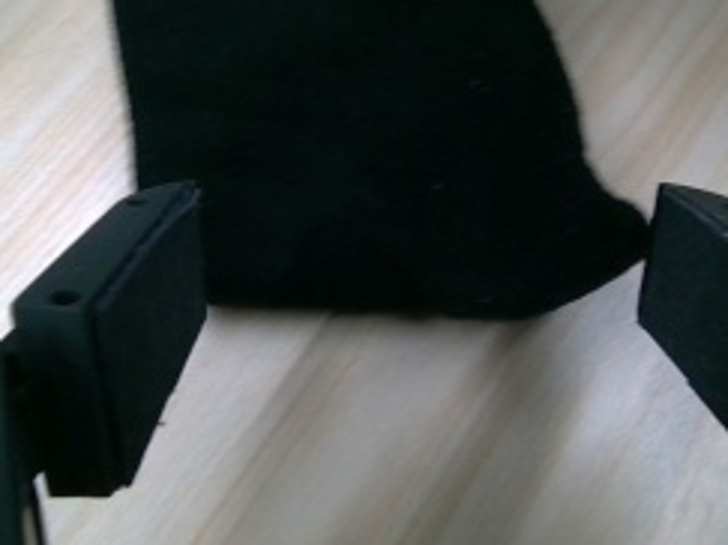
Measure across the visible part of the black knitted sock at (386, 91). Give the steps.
Actual size ≈ 8.6 cm
Edge pixels: (130, 91), (567, 91)
Apparent size = 567 - 130 = 437 px
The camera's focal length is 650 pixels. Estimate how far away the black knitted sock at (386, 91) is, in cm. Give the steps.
Depth = focal length × actual size / apparent size = 650 × 8.6 / 437 = 12.8 cm
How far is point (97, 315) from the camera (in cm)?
6.7
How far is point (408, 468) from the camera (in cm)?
11.9
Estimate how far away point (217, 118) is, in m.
0.120
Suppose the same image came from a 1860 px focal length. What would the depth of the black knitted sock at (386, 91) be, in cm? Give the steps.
Depth = focal length × actual size / apparent size = 1860 × 8.6 / 437 = 36.6 cm
